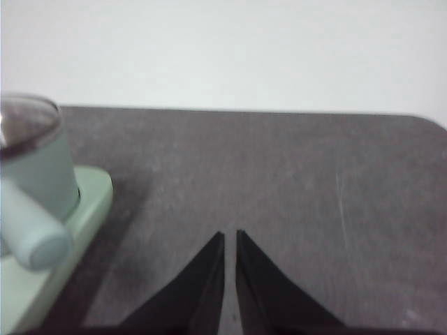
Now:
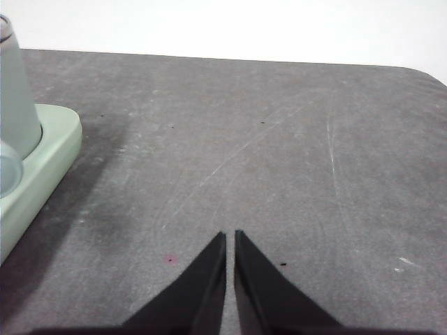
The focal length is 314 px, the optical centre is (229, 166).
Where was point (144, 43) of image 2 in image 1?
[165, 99]
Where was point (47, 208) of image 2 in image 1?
[81, 263]
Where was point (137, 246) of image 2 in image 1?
hidden
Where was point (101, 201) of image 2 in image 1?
[129, 255]
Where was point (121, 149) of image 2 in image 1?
[146, 203]
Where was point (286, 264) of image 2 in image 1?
hidden
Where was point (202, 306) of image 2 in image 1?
on the gripper
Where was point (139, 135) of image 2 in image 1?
[162, 189]
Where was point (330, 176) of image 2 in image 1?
[339, 228]
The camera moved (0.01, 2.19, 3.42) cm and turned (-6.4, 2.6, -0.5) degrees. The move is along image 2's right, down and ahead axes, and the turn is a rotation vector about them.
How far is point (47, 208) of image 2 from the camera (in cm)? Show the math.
Same point in image 1: (81, 263)
Lens distortion: small
Corrected for the turn = (81, 263) rotated by (6.4, -2.6, 0.5) degrees = (67, 226)
Parallax in x = 67 - 47 = 20 px
Pixels from centre = 67 - 229 = -162 px
Depth = (focal length × move right - pixels from centre × move ahead) / parallax = (314 × 0.01 - (-162) × 3.42) / 20 = (3.14 - (-554.04)) / 20 = 557.18 / 20 = 27.9 cm
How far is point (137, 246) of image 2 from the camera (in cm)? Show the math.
Same point in image 1: hidden, so can't triangulate
Estimated depth ≈ 25.7 cm
